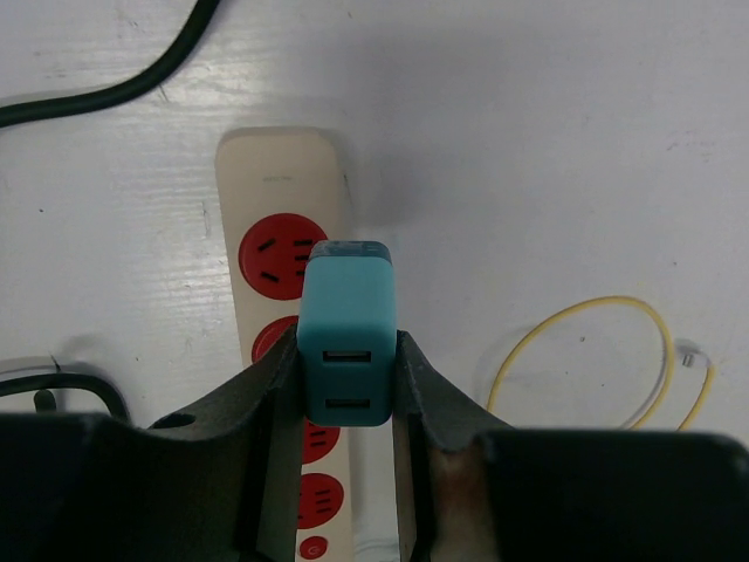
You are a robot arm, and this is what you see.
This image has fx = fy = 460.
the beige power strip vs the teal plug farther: beige power strip
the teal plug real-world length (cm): 6
